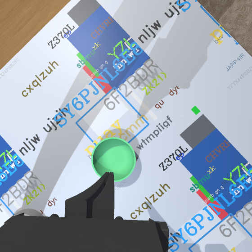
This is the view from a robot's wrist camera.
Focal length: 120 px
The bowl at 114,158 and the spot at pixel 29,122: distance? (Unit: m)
Roughly 0.213 m.
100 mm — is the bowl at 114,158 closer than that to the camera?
Nope.
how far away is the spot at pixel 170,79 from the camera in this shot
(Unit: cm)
Roughly 26.8 cm.
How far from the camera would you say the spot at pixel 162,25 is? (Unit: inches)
Roughly 10.6 in.
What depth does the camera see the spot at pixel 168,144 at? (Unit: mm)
Roughly 268 mm.
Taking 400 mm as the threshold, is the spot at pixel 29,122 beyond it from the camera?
Nope.
